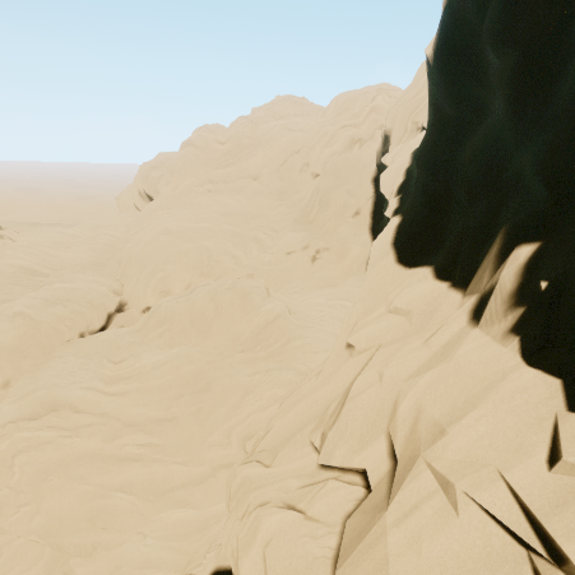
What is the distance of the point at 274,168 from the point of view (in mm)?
36144

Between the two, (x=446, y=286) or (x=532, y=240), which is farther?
(x=446, y=286)

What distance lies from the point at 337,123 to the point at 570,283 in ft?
113

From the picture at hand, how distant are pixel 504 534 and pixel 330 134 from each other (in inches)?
1378

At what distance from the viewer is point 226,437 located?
68.9 feet

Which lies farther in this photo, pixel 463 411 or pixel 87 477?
pixel 87 477

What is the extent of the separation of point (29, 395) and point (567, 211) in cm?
2635

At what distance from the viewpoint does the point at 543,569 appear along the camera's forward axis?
3298 mm

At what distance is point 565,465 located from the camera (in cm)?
351

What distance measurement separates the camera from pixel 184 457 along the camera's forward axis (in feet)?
70.4

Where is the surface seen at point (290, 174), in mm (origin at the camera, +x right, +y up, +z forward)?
(355, 9904, 36196)

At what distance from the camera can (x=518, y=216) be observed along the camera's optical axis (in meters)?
5.79

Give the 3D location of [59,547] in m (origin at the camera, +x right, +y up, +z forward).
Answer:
(-11.02, -12.66, 20.16)

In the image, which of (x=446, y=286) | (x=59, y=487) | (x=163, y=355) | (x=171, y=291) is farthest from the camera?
(x=171, y=291)

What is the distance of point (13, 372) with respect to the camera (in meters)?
27.5

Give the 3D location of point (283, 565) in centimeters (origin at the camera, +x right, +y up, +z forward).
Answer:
(-4, -399, 573)

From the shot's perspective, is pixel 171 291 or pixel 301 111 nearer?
pixel 171 291

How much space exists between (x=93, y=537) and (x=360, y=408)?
20.0 m

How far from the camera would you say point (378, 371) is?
7.44 meters

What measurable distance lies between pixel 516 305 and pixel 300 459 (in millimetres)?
5194

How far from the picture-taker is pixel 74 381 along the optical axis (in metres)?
23.7

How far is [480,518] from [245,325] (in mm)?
21205

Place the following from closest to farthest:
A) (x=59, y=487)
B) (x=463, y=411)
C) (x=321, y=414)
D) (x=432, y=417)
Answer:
(x=463, y=411), (x=432, y=417), (x=321, y=414), (x=59, y=487)
